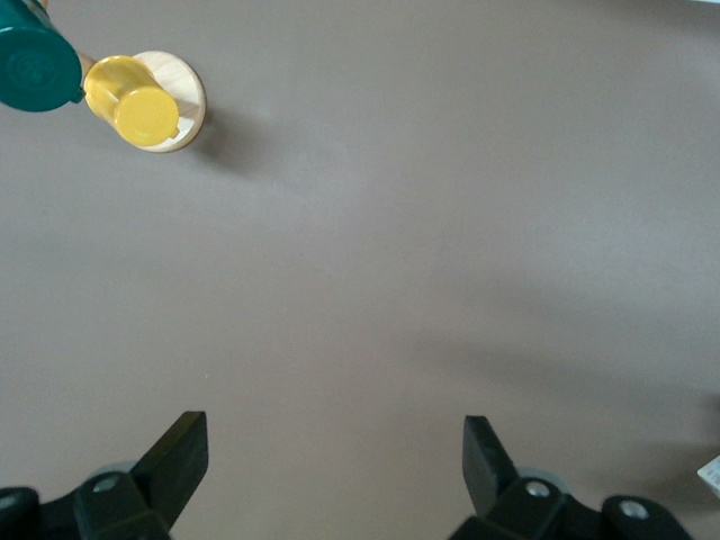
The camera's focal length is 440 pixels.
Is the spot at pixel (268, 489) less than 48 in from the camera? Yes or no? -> yes
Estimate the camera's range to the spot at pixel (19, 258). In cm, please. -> 62.7 cm
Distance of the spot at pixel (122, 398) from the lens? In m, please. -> 0.645 m
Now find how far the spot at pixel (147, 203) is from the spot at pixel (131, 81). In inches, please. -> 8.1 in
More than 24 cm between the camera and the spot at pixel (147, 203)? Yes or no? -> yes
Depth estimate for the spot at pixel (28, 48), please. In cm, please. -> 29.9 cm
